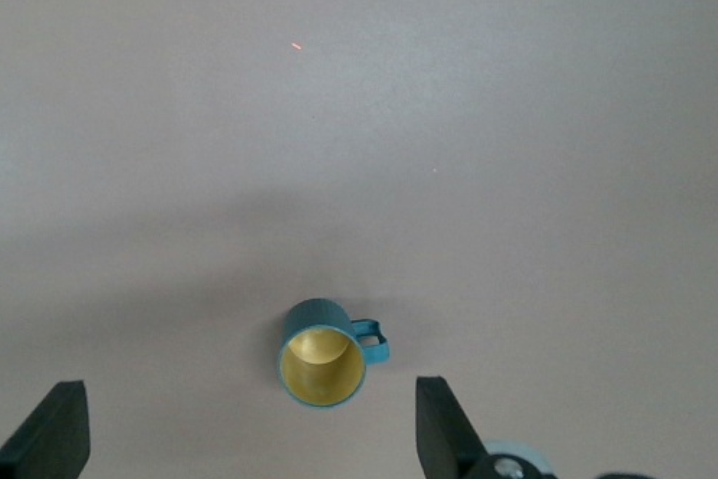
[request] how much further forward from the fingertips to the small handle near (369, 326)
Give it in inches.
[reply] ~16.1 in
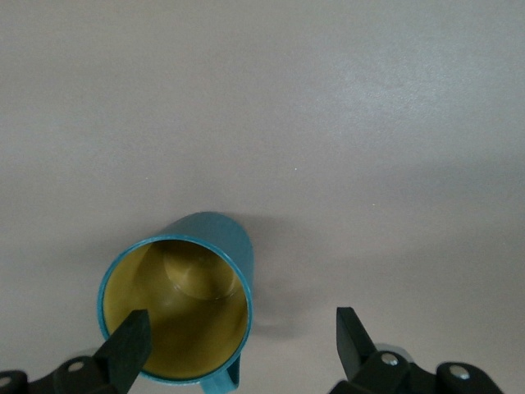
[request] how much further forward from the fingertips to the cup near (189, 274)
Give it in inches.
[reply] ~3.6 in
